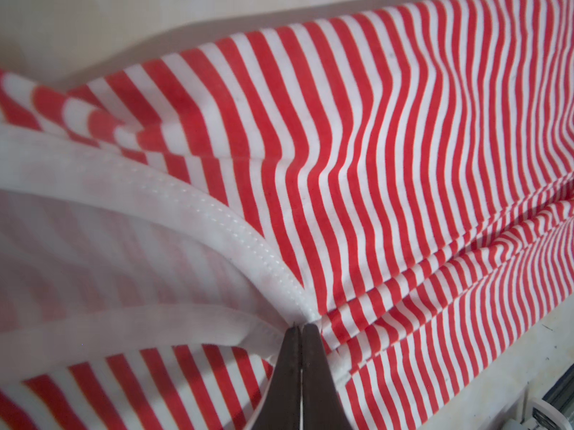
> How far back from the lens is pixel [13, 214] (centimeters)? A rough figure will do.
7 centimeters
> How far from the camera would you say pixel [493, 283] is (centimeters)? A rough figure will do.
15 centimeters
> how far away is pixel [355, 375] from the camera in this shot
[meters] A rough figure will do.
0.13 meters
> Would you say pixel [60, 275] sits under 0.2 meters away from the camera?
yes
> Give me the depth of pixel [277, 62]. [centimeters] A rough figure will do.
8 centimeters
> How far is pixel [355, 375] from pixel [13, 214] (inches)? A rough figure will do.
6 inches
